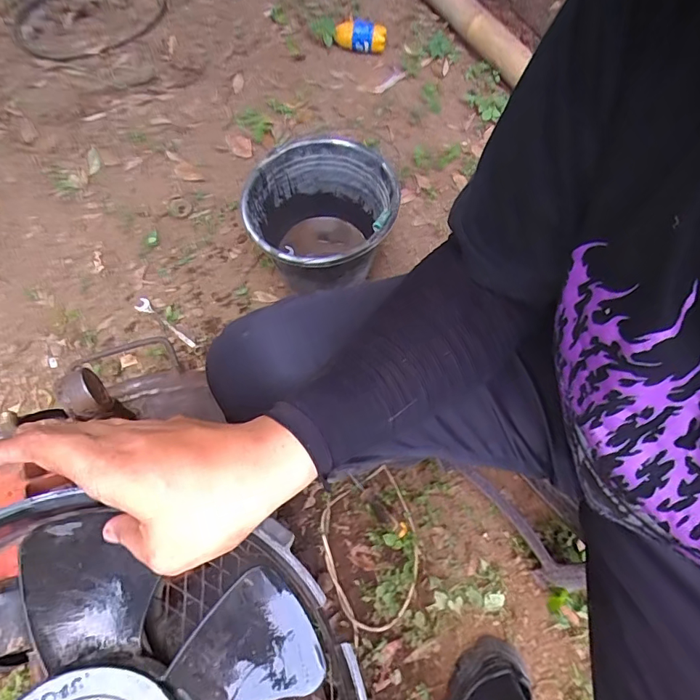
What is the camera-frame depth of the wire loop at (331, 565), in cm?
80.7
